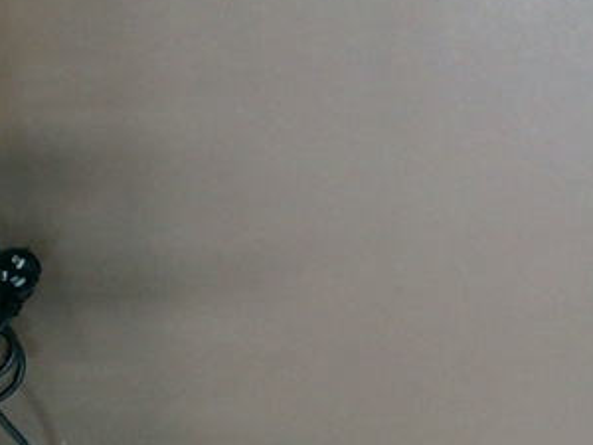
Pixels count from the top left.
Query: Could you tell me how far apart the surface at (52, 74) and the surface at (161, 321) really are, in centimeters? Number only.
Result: 21.3
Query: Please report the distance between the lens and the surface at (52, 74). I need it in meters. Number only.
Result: 0.599
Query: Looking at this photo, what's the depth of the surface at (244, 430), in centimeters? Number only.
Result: 66.1
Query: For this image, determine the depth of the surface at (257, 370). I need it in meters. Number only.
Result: 0.647
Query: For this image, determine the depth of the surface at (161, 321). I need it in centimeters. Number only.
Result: 64.3
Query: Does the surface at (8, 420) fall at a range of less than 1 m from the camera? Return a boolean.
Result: true
